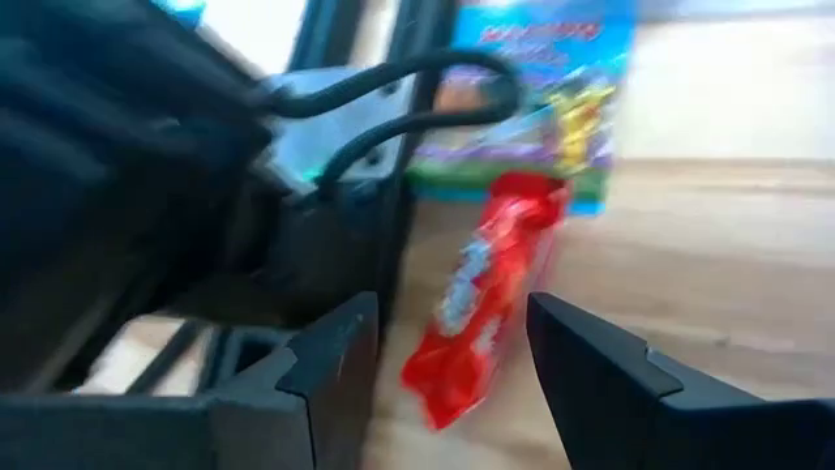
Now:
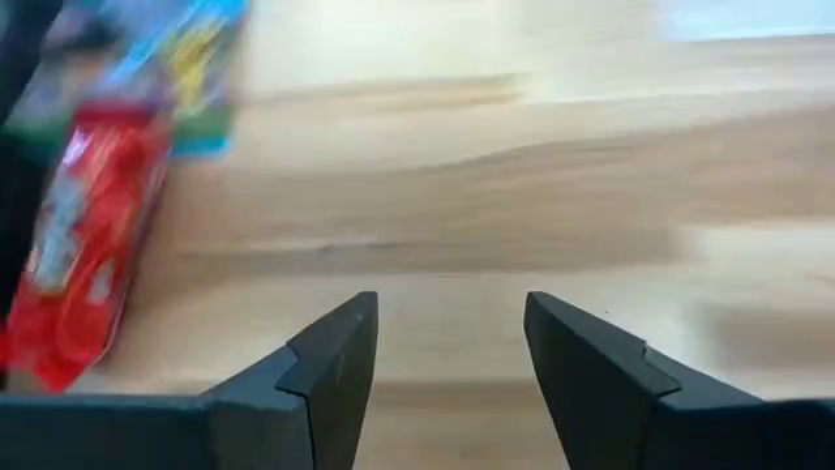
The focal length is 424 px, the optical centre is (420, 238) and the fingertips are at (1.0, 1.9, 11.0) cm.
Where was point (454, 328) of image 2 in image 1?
out of view
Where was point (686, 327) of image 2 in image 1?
out of view
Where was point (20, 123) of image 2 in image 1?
[416, 165]
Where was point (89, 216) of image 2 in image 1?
[489, 273]
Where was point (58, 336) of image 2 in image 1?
[446, 378]
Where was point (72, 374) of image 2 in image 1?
[451, 416]
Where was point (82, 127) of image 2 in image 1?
[499, 191]
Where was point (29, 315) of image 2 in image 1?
[428, 354]
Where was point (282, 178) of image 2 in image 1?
[666, 254]
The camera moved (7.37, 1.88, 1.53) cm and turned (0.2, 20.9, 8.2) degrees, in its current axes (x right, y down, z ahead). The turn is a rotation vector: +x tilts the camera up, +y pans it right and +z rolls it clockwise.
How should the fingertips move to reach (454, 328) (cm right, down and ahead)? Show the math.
In image 1: out of view, so can't triangulate
Depth ≈ 12.8 cm
Right of the camera = (x - centre x) · depth / focal length = (454 - 420) · 12.8 / 424 = 1.0 cm
Down from the camera = (y - centre y) · depth / focal length = (328 - 238) · 12.8 / 424 = 2.7 cm
Offset = (right, down, depth) - fingertips = (1.0, 2.7, 12.8) - (1.0, 1.9, 11.0) = (0.0, 0.8, 1.8) cm
If I closed now, would that point be between the fingertips? maybe
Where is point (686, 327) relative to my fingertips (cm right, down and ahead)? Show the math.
In image 1: out of view, so can't triangulate
Depth ≈ 12.1 cm
Right of the camera = (x - centre x) · depth / focal length = (686 - 420) · 12.1 / 424 = 7.6 cm
Down from the camera = (y - centre y) · depth / focal length = (327 - 238) · 12.1 / 424 = 2.5 cm
Offset = (right, down, depth) - fingertips = (7.6, 2.5, 12.1) - (1.0, 1.9, 11.0) = (6.6, 0.6, 1.1) cm
If I closed now, would that point be between the fingertips? no
